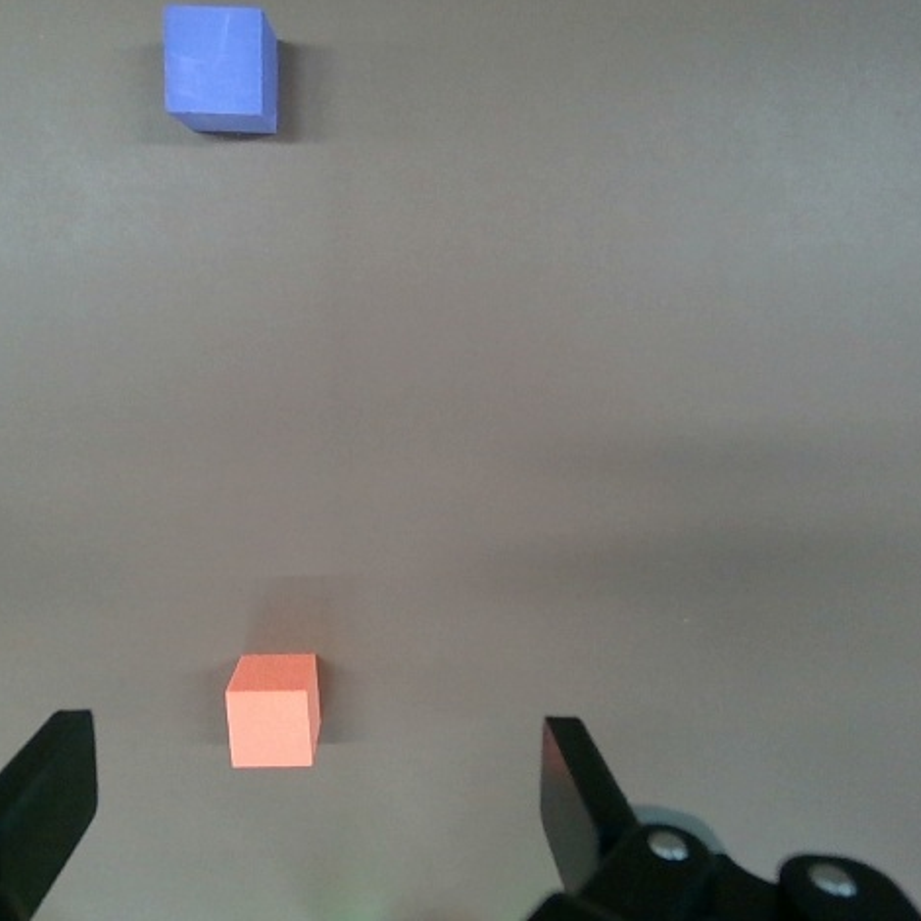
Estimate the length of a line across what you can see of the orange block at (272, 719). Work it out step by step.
True size ≈ 8.1 cm
Edge pixels: (271, 655), (274, 767)
Size in pixels = √((274 - 271)² + (767 - 655)²) = 112 px
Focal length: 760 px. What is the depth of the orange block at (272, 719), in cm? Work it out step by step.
Distance from the camera = focal length × true size / size in pixels = 760 × 8.1 / 112 = 55.0 cm
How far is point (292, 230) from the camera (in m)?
0.527
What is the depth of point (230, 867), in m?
0.641
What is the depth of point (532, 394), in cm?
54.8
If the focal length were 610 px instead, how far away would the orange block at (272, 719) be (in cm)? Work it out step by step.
Distance from the camera = focal length × true size / size in pixels = 610 × 8.1 / 112 = 44.1 cm
